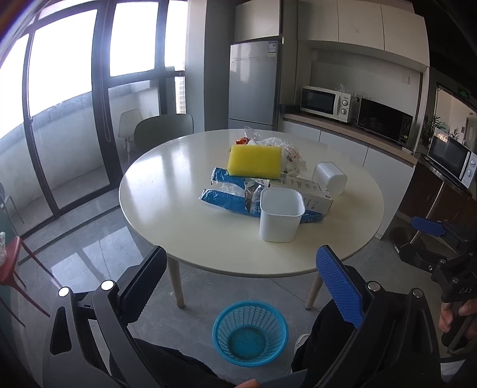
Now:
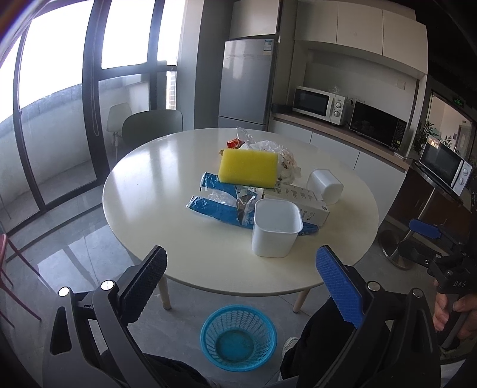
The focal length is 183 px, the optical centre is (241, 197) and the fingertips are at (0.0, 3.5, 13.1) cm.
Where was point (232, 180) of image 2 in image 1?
[240, 173]
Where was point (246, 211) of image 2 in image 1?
[254, 200]
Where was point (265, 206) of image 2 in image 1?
[270, 193]
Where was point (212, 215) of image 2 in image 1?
[222, 205]
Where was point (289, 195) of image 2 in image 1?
[294, 185]
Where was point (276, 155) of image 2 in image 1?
[280, 149]
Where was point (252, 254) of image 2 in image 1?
[260, 239]
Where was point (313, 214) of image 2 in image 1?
[317, 202]
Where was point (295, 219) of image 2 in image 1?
[298, 204]
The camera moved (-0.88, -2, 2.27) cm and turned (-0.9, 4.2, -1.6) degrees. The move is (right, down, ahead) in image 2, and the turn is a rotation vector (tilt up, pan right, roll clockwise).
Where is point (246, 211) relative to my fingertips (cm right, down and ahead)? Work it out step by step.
In image 1: (254, 200)
Lens distortion: small
Without the rotation = (254, 200) rotated by (0.9, -4.2, 1.6) degrees = (241, 197)
Shift in y = 197 - 211 = -14 px
Pixels from centre = 197 - 197 = 0 px
Depth = (focal length * move down - pixels from centre * move ahead) / shift = (183 * (-2) - 0 * 2.27) / (-14) = (-366 - 0) / (-14) = -366 / (-14) = 26.1 cm
Right of the camera = (x - centre x) * depth / focal length = (246 - 241) * 26.1 / 183 = 0.7 cm
Down from the camera = (y - centre y) * depth / focal length = (211 - 197) * 26.1 / 183 = 2.0 cm
Offset = (right, down, depth) - fingertips = (0.7, 2.0, 26.1) - (0.0, 3.5, 13.1) = (0.7, -1.5, 13.0) cm
Between the fingers? no
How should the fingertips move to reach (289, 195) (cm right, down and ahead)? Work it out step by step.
In image 1: (294, 185)
Lens distortion: small
Without the rotation = (294, 185) rotated by (0.9, -4.2, 1.6) degrees = (280, 184)
Shift in y = 184 - 195 = -11 px
Pixels from centre = 184 - 197 = -13 px
Depth = (focal length * move down - pixels from centre * move ahead) / shift = (183 * (-2) - (-13) * 2.27) / (-11) = (-366 - (-29.51)) / (-11) = -336.49 / (-11) = 30.6 cm
Right of the camera: about 8.2 cm
Down from the camera: about -0.3 cm
Offset = (right, down, depth) - fingertips = (8.2, -0.3, 30.6) - (0.0, 3.5, 13.1) = (8.2, -3.8, 17.5) cm
Between the fingers? no
